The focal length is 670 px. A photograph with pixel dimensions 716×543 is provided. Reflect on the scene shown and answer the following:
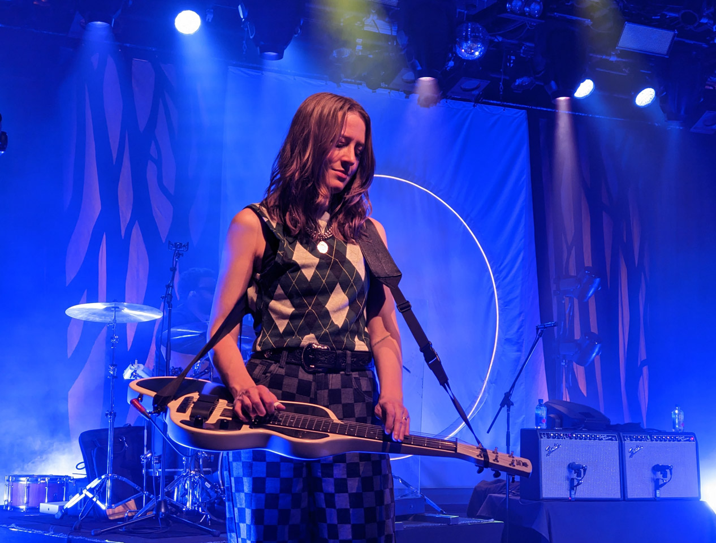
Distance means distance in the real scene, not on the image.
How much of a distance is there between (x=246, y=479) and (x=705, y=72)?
6.99 m

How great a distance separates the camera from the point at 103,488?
498 cm

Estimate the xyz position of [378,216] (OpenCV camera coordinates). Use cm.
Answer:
(22, -58, 705)

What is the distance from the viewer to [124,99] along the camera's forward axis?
6.60 meters

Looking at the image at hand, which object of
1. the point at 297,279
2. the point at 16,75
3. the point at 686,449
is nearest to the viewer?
the point at 297,279

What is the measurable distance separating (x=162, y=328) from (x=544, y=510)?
12.3 feet

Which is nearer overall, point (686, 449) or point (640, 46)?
point (686, 449)

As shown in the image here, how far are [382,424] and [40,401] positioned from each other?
5.38 metres

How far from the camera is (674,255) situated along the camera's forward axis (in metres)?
8.28

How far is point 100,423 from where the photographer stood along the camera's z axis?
244 inches

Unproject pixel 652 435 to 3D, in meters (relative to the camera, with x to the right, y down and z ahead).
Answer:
(2.27, 1.27, 5.13)

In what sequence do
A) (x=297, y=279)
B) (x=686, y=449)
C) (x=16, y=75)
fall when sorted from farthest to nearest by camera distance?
(x=16, y=75)
(x=686, y=449)
(x=297, y=279)

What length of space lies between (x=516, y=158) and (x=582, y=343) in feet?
7.22

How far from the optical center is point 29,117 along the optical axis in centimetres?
643

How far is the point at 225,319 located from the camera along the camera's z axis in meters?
1.78

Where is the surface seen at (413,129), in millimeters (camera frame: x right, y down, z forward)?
(600, -1547, 7246)

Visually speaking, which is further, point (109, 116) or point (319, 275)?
point (109, 116)

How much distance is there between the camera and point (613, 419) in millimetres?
7707

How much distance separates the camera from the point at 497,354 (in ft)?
23.4

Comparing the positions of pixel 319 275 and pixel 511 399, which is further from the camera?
pixel 511 399

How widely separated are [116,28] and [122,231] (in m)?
1.89

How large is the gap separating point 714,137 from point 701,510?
5430mm

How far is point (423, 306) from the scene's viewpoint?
6895mm
